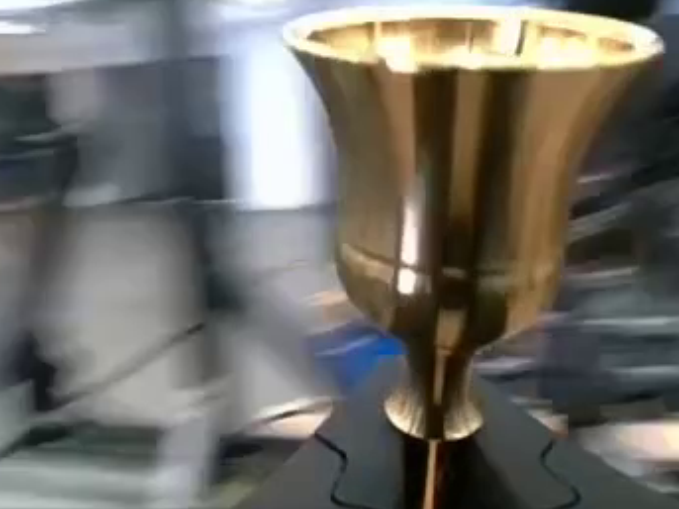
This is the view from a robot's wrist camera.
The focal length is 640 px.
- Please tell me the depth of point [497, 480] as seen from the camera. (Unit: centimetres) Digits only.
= 6.7
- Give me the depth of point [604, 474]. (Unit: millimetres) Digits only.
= 64
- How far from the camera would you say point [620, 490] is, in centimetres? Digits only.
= 6.1
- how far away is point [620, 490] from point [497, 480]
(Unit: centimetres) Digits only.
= 1.2
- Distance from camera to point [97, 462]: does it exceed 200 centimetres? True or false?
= False.
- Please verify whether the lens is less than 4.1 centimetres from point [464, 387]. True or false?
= False.
